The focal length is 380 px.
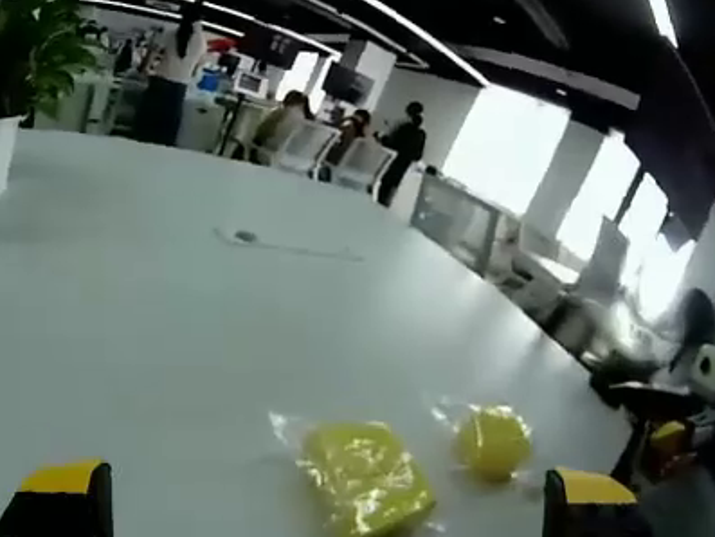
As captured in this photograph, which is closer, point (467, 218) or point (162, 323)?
point (162, 323)

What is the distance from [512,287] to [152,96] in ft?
9.015

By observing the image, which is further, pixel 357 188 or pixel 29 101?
pixel 357 188

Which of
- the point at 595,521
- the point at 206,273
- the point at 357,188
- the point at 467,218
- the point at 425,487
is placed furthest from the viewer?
the point at 357,188

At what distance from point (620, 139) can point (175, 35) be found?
4108 mm

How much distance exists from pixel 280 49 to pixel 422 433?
3.350m

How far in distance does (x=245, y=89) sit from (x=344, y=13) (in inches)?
98.55

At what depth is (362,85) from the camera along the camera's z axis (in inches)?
130.80

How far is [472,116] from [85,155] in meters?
4.741

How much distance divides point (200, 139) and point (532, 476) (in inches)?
124.41

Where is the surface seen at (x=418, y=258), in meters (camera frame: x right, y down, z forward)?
(0.136, -0.022, 0.842)

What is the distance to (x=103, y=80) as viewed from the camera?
2.303 m

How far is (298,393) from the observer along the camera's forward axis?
0.319 meters

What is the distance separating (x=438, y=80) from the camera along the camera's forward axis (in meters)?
4.852

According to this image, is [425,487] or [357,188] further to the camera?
[357,188]

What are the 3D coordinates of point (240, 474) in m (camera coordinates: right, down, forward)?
(-0.077, 0.139, 0.222)

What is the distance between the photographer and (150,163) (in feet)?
2.157

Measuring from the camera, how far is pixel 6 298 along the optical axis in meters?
0.226

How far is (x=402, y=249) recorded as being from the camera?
33.15 inches

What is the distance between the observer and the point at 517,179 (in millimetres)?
4052

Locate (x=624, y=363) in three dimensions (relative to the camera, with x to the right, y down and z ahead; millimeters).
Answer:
(604, 201, 684)

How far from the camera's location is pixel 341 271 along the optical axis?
589mm

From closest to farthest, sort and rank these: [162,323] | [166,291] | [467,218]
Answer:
1. [162,323]
2. [166,291]
3. [467,218]
